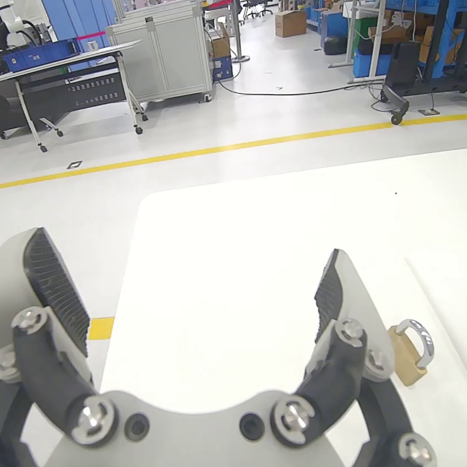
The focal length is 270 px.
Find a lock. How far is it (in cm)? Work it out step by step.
Location: (408, 353)
Edges: (407, 319), (418, 379)
Apparent size = sqrt((418 - 407)^2 + (379 - 319)^2) = 61 px
Physical size: about 5.1 cm
Distance from the camera = focal length * physical size / apparent size = 270 * 5.1 / 61 = 22.6 cm
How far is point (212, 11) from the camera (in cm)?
359.8
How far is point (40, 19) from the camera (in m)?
3.778
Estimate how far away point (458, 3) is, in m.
1.779
